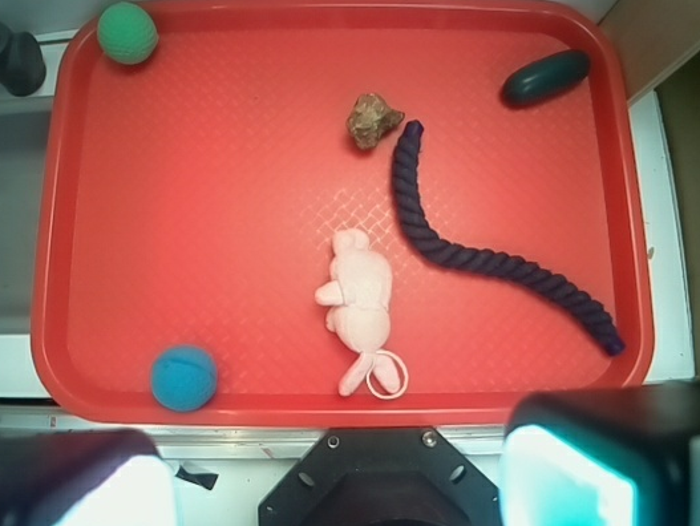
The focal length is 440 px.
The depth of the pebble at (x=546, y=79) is 30.1 cm.
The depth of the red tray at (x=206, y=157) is 31.0 cm.
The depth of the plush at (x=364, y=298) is 26.3 cm.
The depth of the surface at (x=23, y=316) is 29.6 cm.
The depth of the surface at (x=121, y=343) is 29.2 cm.
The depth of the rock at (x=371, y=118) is 28.3 cm.
